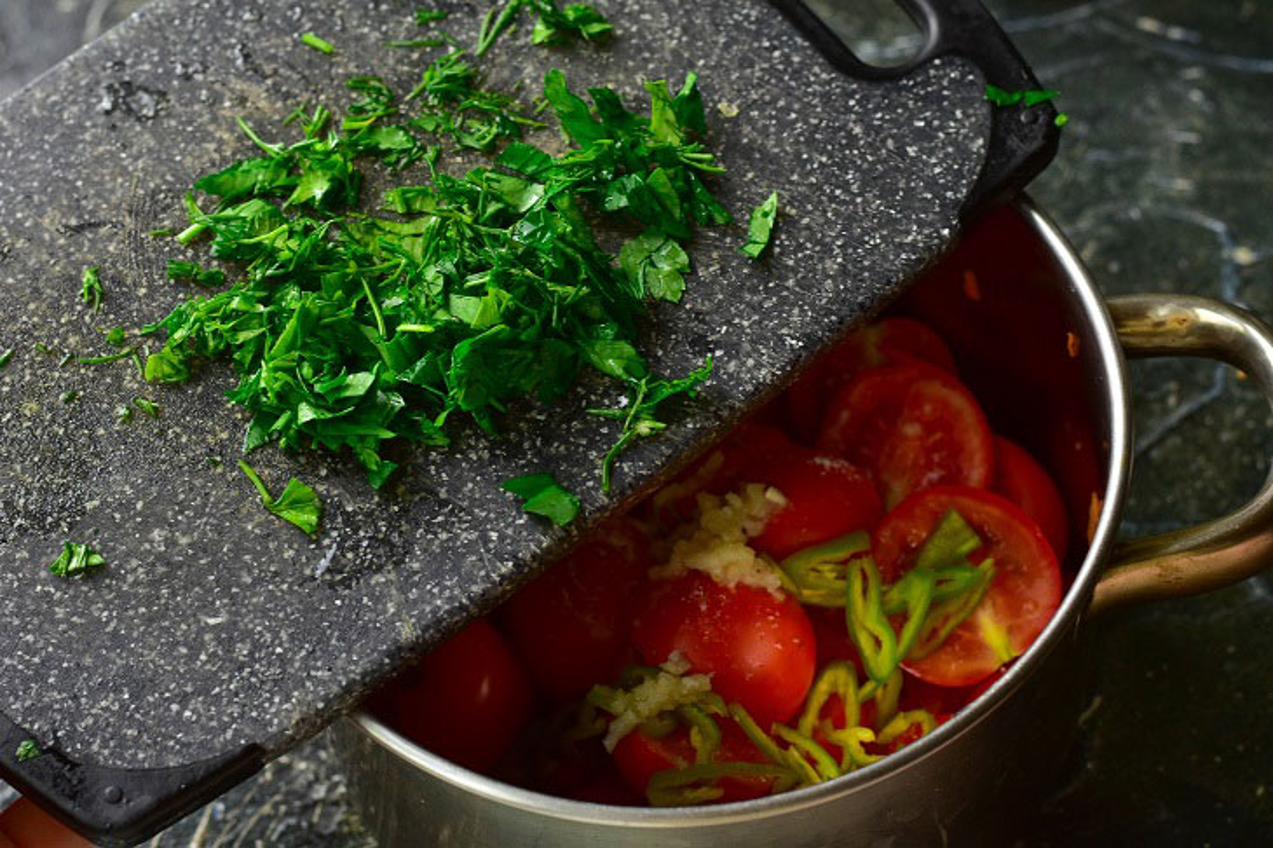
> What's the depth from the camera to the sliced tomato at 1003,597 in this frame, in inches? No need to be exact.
approx. 27 in
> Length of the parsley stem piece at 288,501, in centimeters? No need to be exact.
approx. 3 cm
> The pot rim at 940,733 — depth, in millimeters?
approx. 594 mm
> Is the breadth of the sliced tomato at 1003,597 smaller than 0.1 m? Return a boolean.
true
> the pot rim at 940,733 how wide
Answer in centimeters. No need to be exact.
approx. 19 cm
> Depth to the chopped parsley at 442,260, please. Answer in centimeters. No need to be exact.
approx. 64 cm
